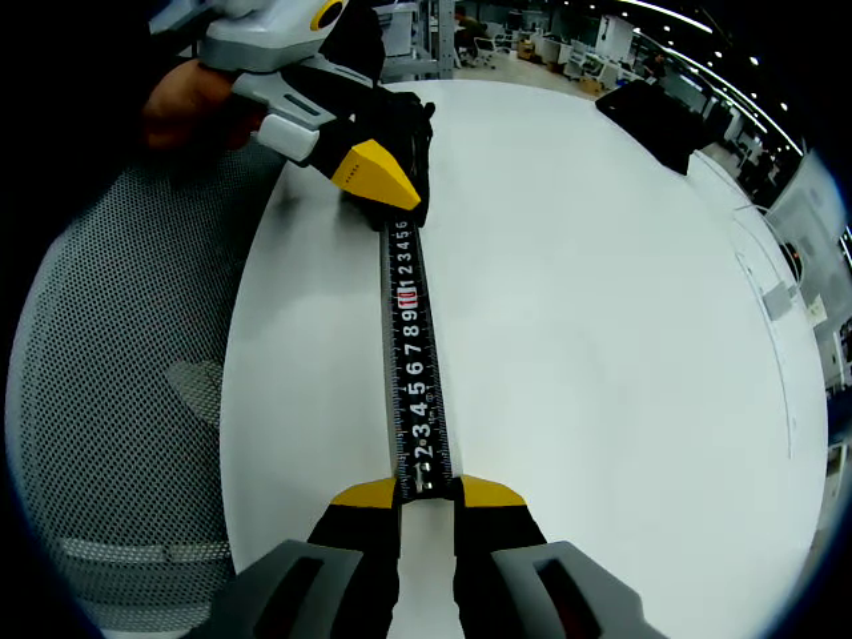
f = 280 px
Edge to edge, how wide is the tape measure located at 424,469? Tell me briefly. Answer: To fit around the tape measure located at 424,469, the fingers should spread 0.023 m.
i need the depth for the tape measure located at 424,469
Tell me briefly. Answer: In this image, the depth of the tape measure located at 424,469 is roughly 0.108 m.
